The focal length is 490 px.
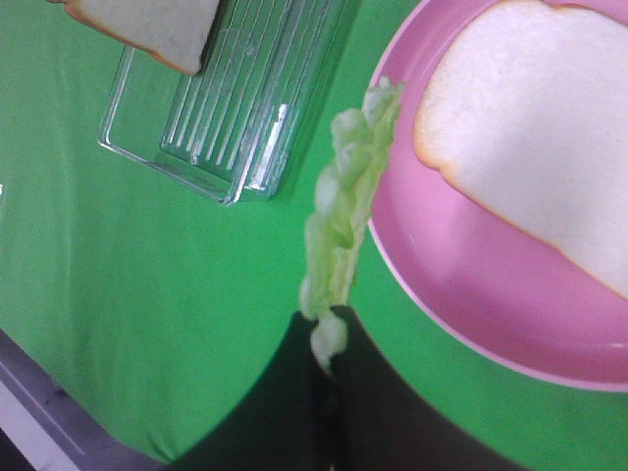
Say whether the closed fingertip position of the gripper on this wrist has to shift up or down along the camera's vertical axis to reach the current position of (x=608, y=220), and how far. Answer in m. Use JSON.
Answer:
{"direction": "up", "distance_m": 0.030}

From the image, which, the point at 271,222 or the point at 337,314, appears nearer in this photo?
the point at 337,314

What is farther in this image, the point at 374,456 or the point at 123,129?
the point at 123,129

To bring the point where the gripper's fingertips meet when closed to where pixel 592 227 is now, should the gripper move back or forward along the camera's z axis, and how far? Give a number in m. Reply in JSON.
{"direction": "forward", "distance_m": 0.093}

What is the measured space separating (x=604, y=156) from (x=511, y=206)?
0.140 feet

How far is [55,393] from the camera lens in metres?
0.427

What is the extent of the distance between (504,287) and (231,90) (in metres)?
0.227

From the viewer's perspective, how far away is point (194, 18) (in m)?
0.349

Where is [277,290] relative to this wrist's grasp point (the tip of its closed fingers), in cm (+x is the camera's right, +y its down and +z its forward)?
(-2.5, 1.7, 20.3)

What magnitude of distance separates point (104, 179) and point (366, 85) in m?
0.241

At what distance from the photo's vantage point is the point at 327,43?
0.319 meters

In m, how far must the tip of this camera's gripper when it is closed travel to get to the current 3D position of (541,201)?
0.151

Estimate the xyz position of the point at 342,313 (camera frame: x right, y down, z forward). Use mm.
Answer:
(7, 22, 114)

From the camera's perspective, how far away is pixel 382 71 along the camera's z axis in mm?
264

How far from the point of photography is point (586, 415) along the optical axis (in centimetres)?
23.2

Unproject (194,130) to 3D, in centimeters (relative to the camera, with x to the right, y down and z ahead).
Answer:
(-8.9, -6.5, 36.8)

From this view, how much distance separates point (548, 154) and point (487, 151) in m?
0.027

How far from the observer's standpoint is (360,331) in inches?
4.08

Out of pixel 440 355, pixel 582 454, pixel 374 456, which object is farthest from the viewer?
pixel 440 355

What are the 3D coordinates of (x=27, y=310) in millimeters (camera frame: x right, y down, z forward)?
(-261, 85, 453)

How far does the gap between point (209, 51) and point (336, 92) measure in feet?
0.377

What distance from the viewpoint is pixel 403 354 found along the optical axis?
0.913 feet

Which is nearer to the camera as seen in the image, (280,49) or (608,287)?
(608,287)

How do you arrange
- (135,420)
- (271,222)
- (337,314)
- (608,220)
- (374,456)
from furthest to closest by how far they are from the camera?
(135,420), (271,222), (608,220), (337,314), (374,456)

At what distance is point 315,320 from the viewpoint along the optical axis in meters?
0.108

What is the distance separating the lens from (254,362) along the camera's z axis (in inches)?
12.91

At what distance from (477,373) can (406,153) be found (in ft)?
0.398
